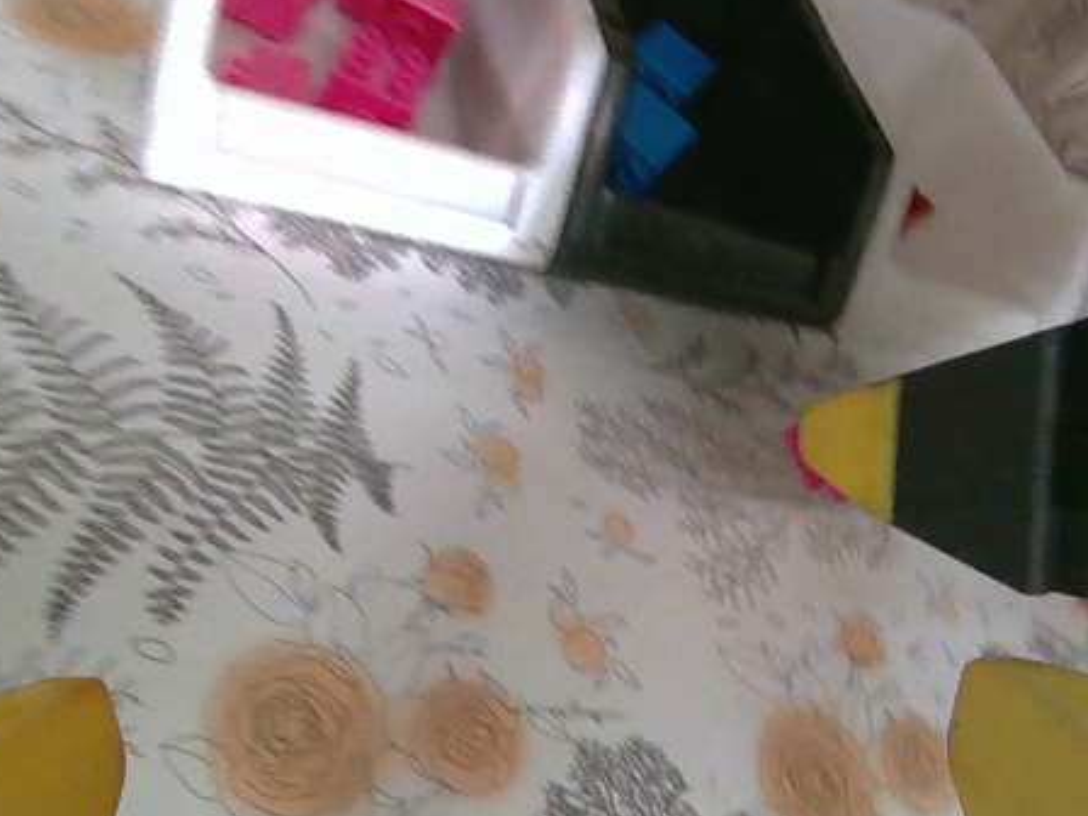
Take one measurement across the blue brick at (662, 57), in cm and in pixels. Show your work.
Actual size ≈ 3.4 cm
Opposite edges: (638, 37), (699, 88)
Size in pixels = √((699 - 638)² + (88 - 37)²) = 80 px
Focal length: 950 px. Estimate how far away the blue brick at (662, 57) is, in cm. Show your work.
Depth = focal length · actual size / size in pixels = 950 · 3.4 / 80 = 40.4 cm
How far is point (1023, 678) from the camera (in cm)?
8.3
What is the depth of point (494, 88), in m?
0.33
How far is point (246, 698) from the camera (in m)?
0.21
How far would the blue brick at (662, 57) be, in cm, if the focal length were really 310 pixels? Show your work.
Depth = focal length · actual size / size in pixels = 310 · 3.4 / 80 = 13.2 cm
